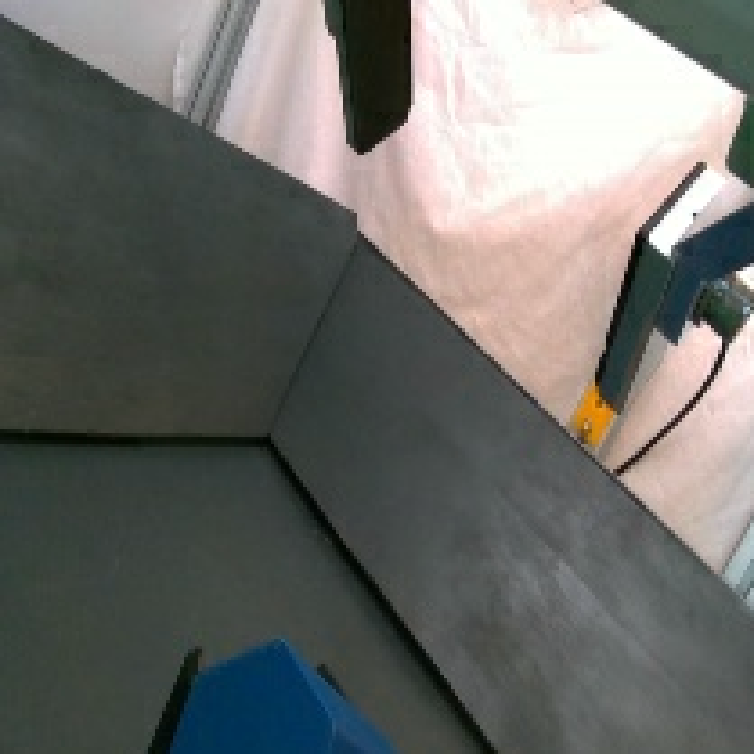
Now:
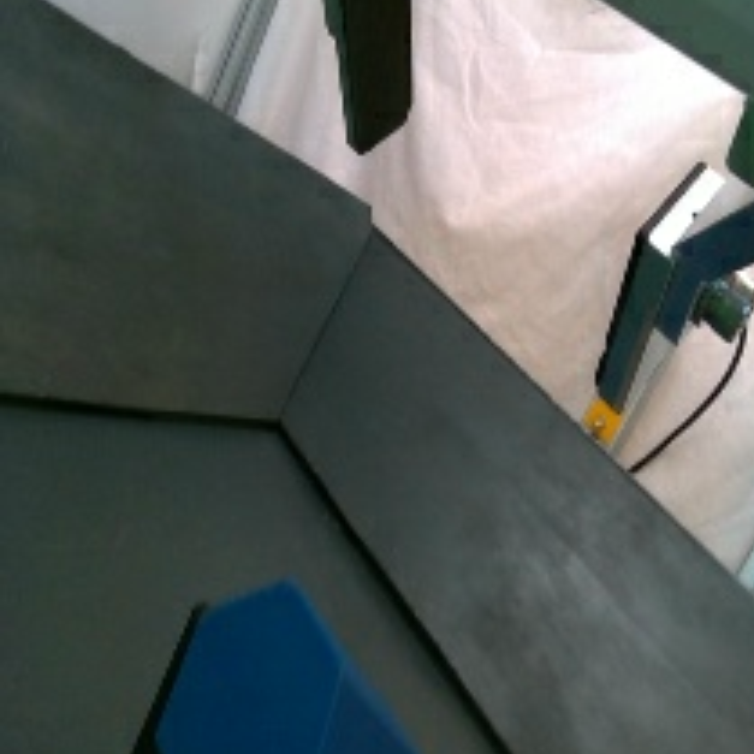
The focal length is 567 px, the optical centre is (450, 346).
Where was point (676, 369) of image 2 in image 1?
[665, 370]
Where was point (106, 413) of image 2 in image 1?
[94, 441]
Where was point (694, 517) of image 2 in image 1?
[680, 516]
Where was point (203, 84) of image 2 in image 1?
[185, 88]
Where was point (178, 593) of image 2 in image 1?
[171, 623]
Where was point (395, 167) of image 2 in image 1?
[379, 172]
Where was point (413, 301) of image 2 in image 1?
[400, 309]
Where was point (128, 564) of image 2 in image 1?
[120, 598]
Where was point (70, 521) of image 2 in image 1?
[60, 557]
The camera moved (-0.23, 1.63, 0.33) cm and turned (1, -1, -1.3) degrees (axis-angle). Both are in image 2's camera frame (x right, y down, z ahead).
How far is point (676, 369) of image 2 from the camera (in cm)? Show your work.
Same point in image 1: (665, 370)
Lens distortion: small
With the camera's turn undone = (665, 370) rotated by (-1, 1, 1.3) degrees = (676, 385)
Shift in y = 385 - 369 = 16 px
Pixels from centre = 385 - 346 = 39 px
Depth = (focal length · move down - pixels from centre · move ahead) / shift = (567 · 1.63 - 39 · 0.33) / 16 = (924.21 - 12.87) / 16 = 911.34 / 16 = 57.0 cm
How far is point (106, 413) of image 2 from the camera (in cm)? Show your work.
Same point in image 1: (94, 441)
Lens distortion: small, but non-square pixels can throw off triangulation
Estimated depth ≈ 39.3 cm
